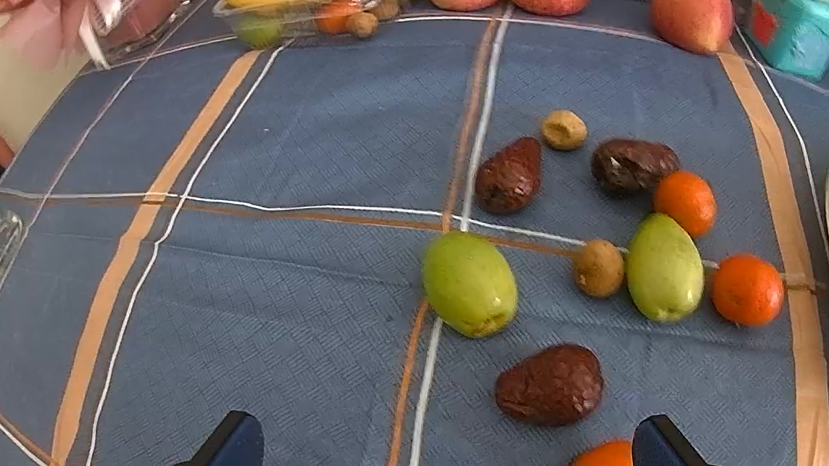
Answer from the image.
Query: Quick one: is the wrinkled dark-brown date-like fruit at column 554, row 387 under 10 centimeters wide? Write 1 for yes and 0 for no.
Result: 1
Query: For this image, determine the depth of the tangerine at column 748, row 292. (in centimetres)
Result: roughly 16.7 centimeters
